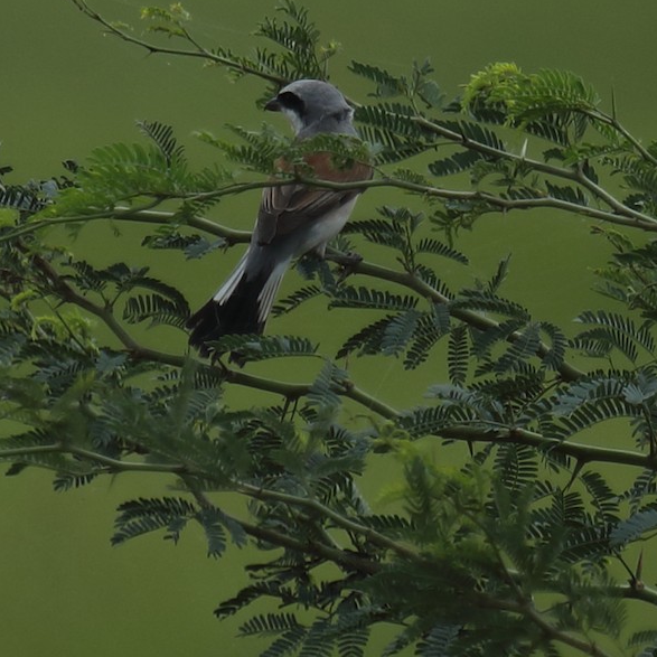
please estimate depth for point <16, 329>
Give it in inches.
38.5 in

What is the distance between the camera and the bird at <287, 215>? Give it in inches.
48.2 in

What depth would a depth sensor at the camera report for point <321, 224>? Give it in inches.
50.2 in

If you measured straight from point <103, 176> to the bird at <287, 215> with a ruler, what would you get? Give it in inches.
15.2 in

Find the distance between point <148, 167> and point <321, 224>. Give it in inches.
17.1 in

